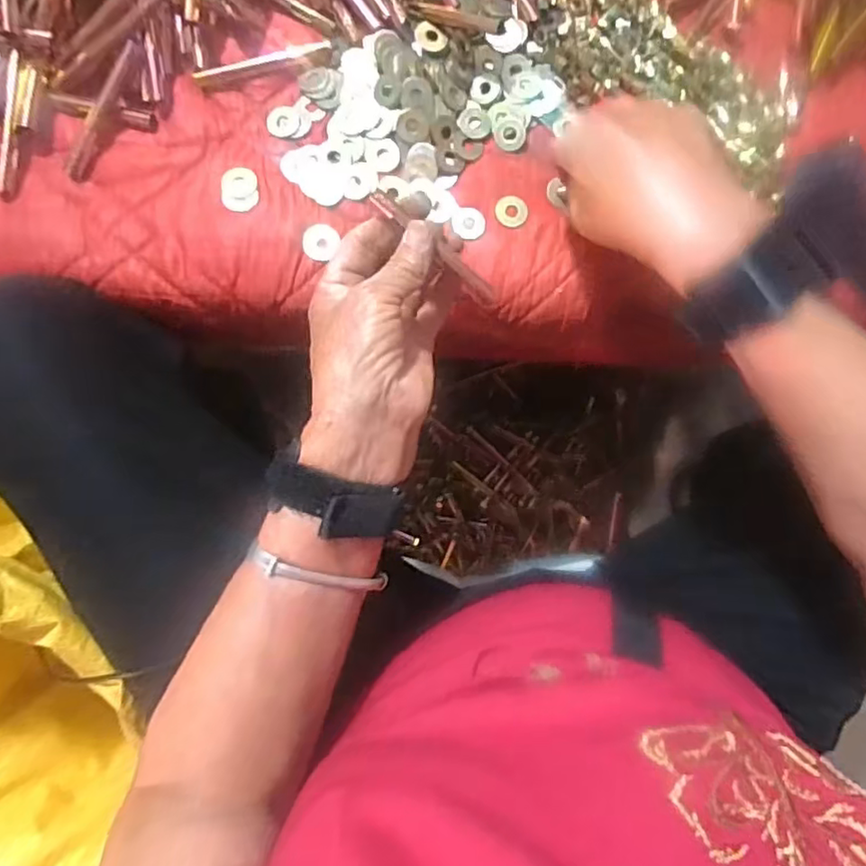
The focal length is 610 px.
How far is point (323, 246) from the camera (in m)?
0.392
